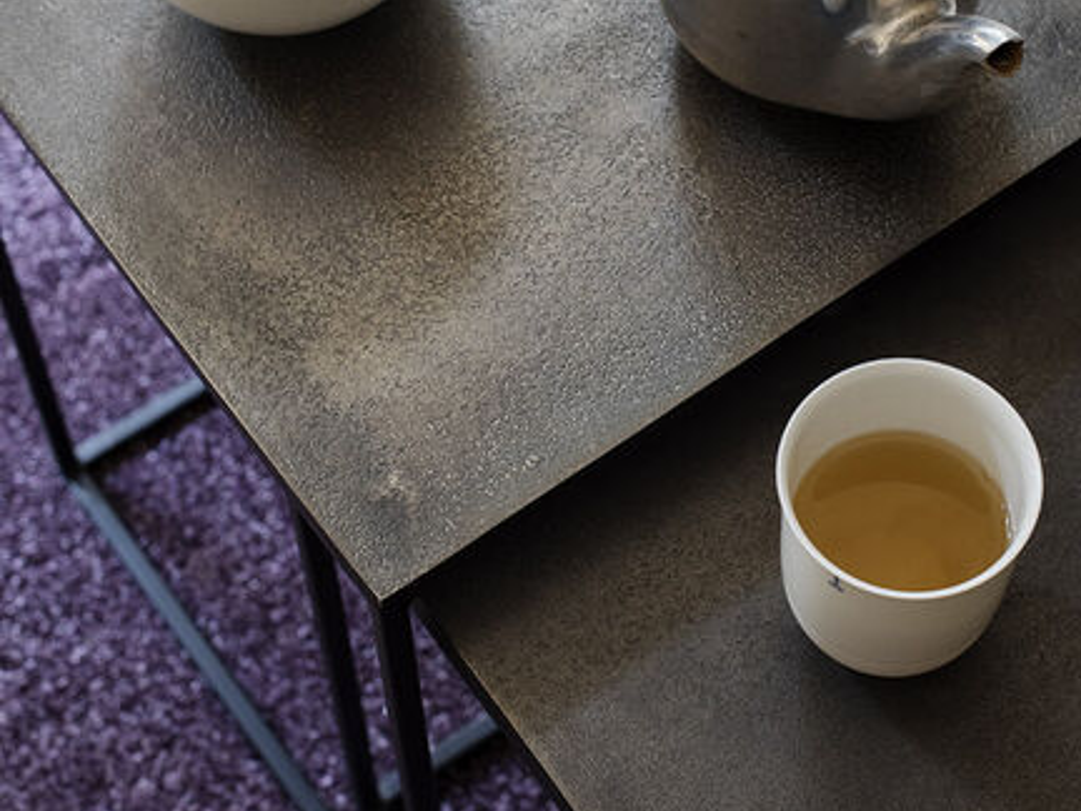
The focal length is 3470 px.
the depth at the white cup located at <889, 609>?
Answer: 113.4 cm
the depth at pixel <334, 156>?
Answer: 128.0 cm
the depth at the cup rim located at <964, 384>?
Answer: 117.7 cm
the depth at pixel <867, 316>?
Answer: 128.0 cm
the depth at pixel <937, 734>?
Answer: 117.3 cm
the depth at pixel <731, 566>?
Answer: 121.3 cm
